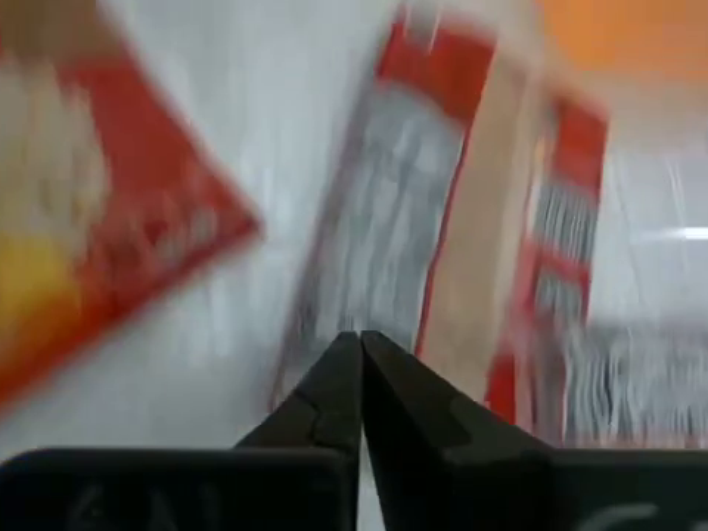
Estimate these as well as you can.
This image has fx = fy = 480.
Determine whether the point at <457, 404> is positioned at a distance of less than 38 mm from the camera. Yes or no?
No
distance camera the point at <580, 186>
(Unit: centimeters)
20.2 cm
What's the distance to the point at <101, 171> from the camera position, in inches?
4.3 in
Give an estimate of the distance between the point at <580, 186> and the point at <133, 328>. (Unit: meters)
0.178 m
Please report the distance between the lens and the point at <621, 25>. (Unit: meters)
0.229 m
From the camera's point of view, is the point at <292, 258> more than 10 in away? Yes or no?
No
